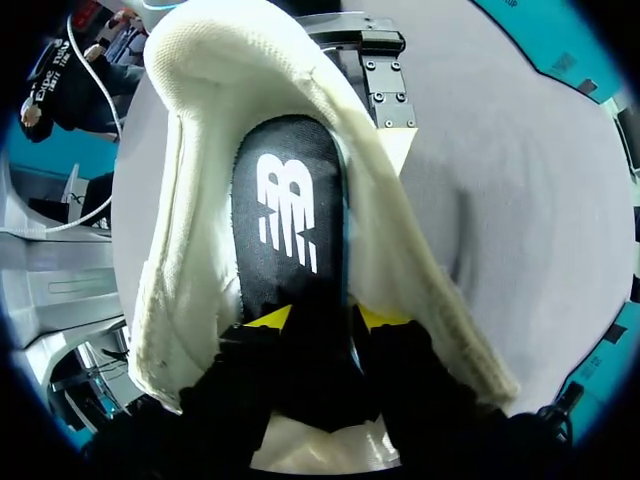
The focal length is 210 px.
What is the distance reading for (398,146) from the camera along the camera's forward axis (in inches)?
3.55

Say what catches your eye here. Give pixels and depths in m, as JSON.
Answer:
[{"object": "black insole", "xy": [289, 210], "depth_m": 0.107}]

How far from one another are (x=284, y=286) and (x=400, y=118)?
0.341 ft

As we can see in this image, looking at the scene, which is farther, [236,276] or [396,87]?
[236,276]

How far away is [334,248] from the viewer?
0.107 metres

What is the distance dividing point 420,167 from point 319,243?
0.083m

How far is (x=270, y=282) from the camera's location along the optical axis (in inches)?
4.33

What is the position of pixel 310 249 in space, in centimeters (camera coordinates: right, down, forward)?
(-0.7, 1.0, 10.7)

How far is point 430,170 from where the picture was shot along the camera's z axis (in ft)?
0.403

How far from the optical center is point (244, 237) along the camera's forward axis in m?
0.109

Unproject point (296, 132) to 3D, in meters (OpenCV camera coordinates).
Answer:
(-0.015, -0.052, 0.104)

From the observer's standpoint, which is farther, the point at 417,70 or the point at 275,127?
the point at 417,70

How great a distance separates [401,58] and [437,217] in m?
0.138

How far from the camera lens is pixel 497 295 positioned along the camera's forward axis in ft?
0.359

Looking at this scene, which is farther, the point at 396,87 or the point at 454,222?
the point at 454,222

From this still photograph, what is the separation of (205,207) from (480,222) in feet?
0.528

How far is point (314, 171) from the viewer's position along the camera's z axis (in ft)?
0.344

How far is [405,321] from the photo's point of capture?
0.081 metres
